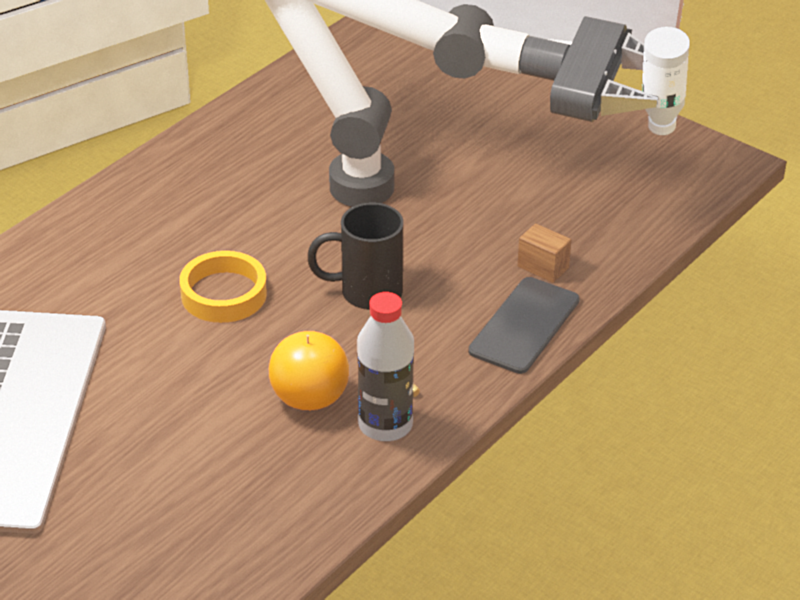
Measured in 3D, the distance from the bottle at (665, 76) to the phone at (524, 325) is 1ft.
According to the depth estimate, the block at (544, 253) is 7ft from the camera.
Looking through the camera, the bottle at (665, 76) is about 6ft away.
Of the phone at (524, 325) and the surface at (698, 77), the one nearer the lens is the phone at (524, 325).
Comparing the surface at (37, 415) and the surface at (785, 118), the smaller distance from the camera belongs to the surface at (37, 415).
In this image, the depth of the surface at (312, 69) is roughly 7ft.
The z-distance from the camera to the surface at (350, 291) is 7ft.
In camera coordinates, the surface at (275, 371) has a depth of 6ft.
